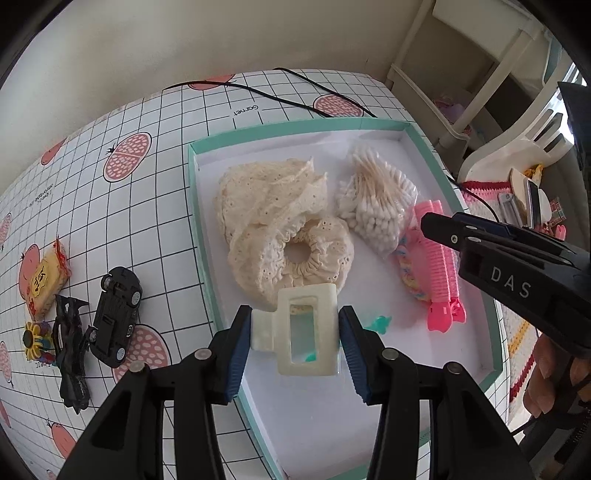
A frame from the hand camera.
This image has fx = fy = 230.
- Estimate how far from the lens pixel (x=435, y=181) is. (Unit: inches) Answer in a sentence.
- The estimated depth of pixel (x=435, y=181) from the camera is 7.8 in.
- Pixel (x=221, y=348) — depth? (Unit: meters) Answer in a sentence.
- Pixel (x=221, y=348) sits 0.080 m from the camera.
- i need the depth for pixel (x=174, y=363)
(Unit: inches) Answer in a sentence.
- The distance from the camera to pixel (x=174, y=363) is 5.5 in.
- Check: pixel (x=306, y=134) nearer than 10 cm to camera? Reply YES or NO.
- NO.
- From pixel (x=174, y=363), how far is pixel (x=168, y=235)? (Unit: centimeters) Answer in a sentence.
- The vector from pixel (x=174, y=363) to pixel (x=168, y=235) has a length of 10.2 cm.
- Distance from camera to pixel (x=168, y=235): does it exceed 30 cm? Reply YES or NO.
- NO.
